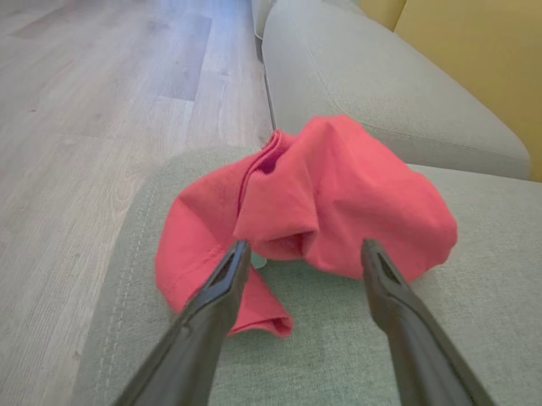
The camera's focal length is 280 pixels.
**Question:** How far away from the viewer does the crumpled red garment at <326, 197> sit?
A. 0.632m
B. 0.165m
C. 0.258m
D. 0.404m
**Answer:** B. 0.165m

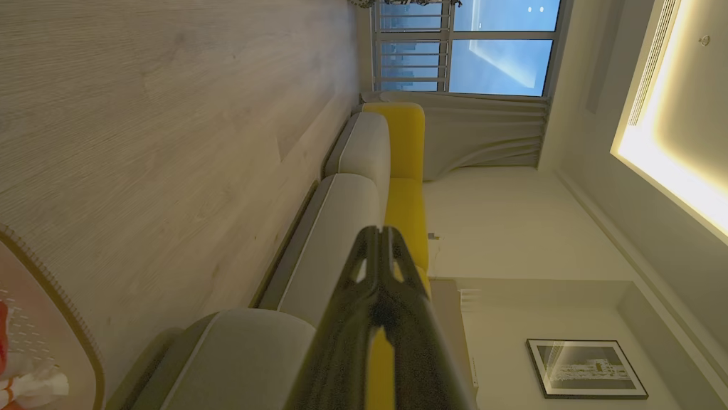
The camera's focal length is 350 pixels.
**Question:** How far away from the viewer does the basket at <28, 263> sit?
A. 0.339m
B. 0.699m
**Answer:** A. 0.339m

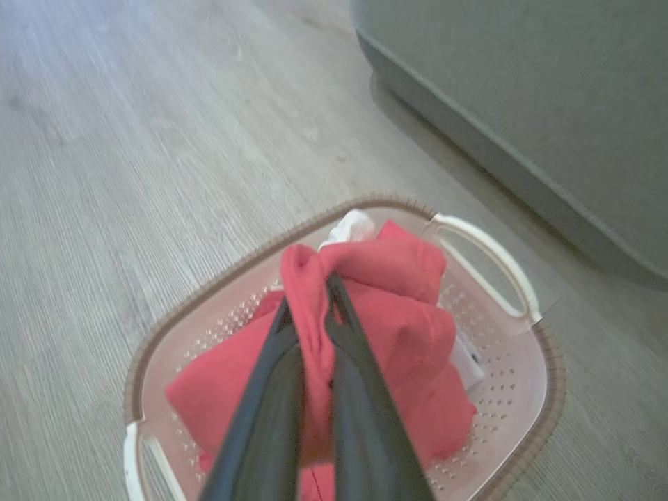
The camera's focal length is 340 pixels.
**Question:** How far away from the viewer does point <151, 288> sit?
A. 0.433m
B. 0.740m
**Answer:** A. 0.433m

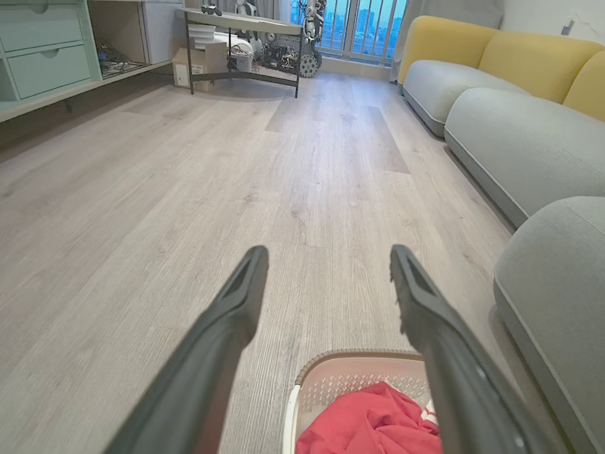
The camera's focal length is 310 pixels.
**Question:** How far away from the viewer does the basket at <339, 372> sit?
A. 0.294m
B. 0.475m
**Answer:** B. 0.475m

